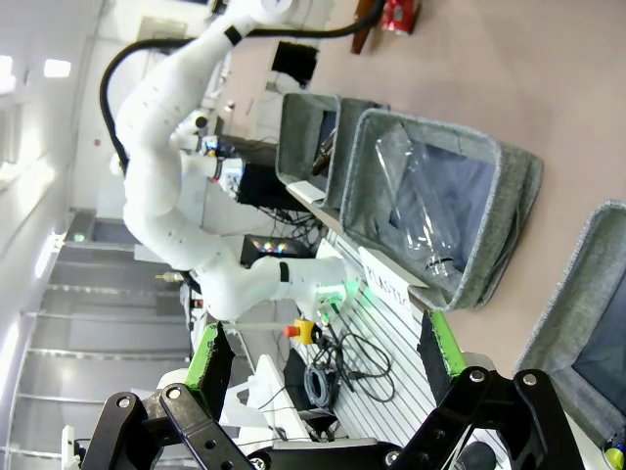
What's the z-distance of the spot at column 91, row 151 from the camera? ~15.7 ft
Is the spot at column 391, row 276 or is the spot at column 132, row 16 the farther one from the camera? the spot at column 132, row 16
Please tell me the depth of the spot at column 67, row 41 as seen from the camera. ~10.0 ft
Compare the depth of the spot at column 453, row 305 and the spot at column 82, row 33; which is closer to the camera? the spot at column 453, row 305
